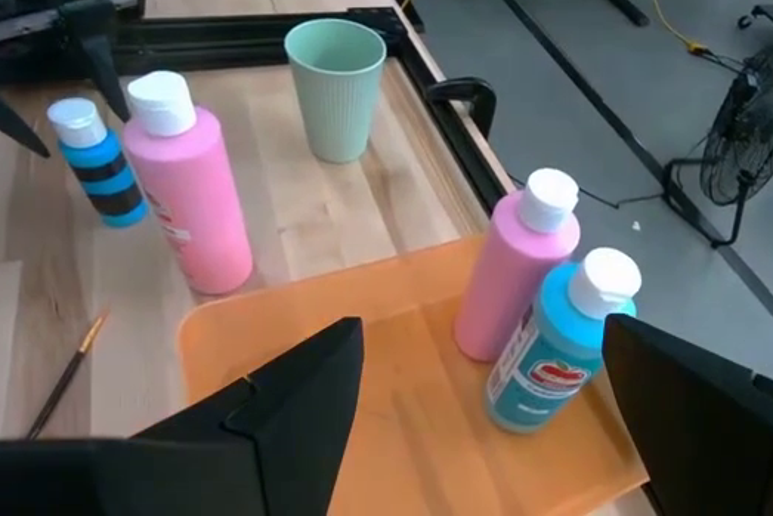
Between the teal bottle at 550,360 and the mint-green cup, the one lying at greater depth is the mint-green cup.
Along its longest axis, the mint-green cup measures 4.8 inches.
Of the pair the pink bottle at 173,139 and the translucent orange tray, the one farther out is the translucent orange tray.
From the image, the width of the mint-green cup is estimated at 2.7 inches.
